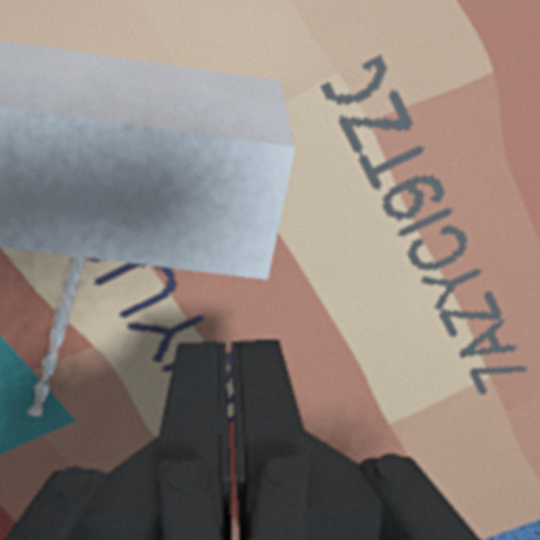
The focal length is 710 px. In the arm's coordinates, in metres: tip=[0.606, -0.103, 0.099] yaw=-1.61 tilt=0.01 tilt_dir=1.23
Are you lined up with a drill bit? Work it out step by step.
Drill bit: at (59, 329)
Where the gripper would land: (228, 281)
Offset right in the image ≈ -0.039 m
Offset up in the image ≈ -0.010 m
Image right, in the arm's axes = (cos(yaw), sin(yaw)) = (cos(-1.61), sin(-1.61)) = (-0.039, -0.999)
Image up, in the arm's axes = (-sin(yaw), cos(yaw)) = (0.999, -0.039)
Move = offset right × image right + offset up × image up = -0.039 × (-0.039, -0.999) + (-0.010) × (0.999, -0.039) = (-0.008, 0.039) m
Target = tip + move = (0.606, -0.103) + (-0.008, 0.039) = (0.598, -0.064) m
Length of the move = √((-0.008)² + 0.039²) = 0.040 m
Lined up (within 0.02 m)? 0.040 ≥ 0.02, so no
